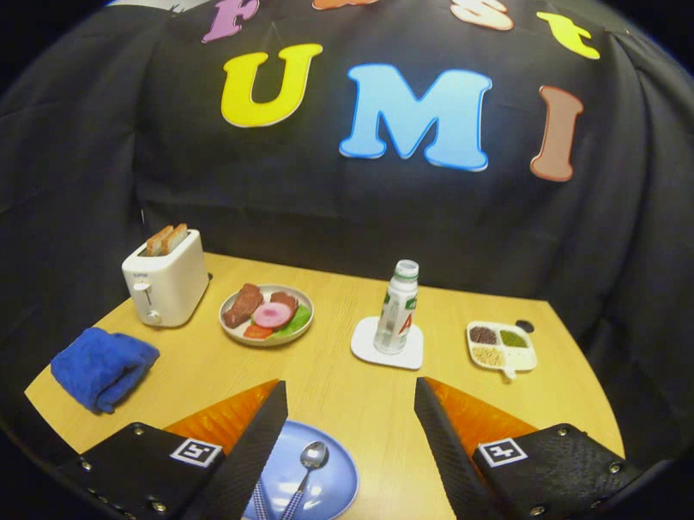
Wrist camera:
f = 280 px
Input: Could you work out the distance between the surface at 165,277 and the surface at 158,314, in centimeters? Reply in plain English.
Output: Best guess: 9.9 centimeters.
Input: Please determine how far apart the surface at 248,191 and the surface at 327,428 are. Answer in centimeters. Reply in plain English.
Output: It's about 64.6 centimeters.
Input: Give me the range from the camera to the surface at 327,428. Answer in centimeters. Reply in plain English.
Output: The surface at 327,428 sits about 33.4 centimeters away.
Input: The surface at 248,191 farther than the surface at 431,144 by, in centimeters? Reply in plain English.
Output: About 14.6 centimeters.
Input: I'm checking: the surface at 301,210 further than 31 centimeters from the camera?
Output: Yes
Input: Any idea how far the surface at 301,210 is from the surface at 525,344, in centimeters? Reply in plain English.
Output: Just about 65.1 centimeters.
